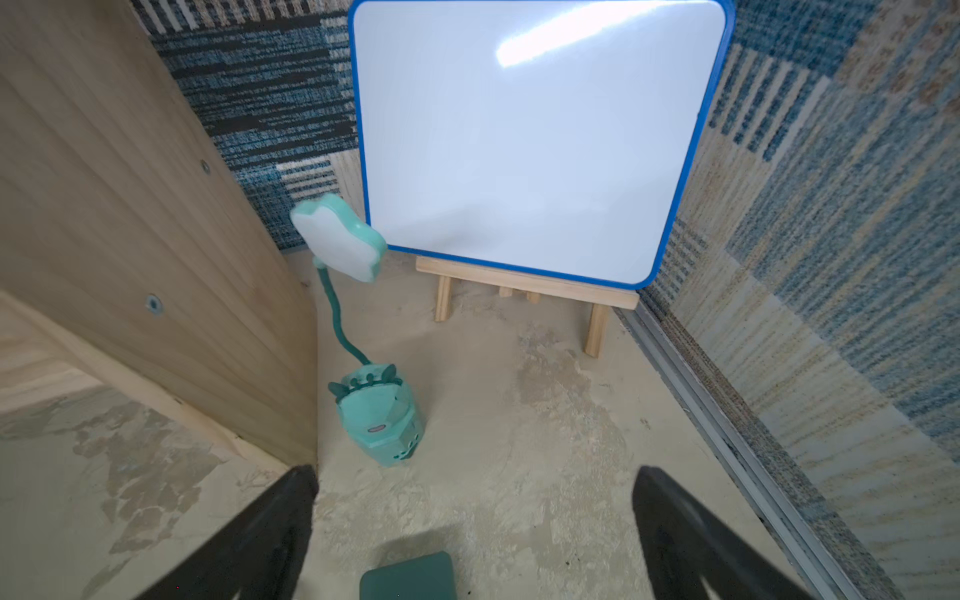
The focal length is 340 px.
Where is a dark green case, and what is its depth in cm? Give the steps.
Position in the image: (410, 577)
Edge pixels: (362, 575), (454, 575)
Apparent size = 454 - 362 = 92 px
True size: about 6.9 cm
Depth = focal length * true size / apparent size = 340 * 6.9 / 92 = 25.5 cm
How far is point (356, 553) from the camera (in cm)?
28.0
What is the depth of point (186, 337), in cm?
19.0
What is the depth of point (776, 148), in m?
0.267
